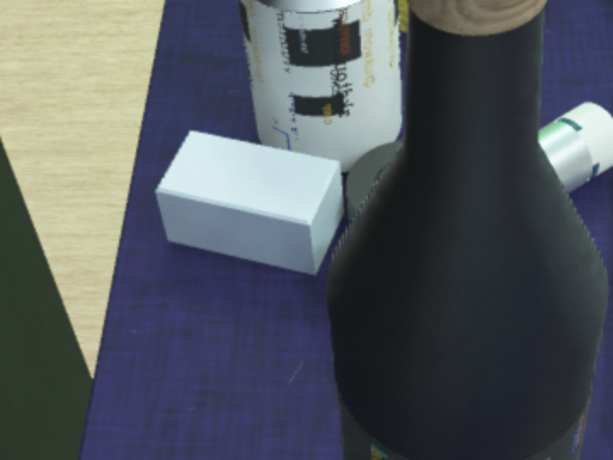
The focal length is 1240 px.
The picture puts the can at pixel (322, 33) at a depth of 55.0 cm.
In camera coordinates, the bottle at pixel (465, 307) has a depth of 30.0 cm.
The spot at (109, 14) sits 205.6 cm from the camera.
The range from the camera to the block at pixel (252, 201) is 56.3 cm.
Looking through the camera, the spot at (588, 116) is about 58.9 cm away.
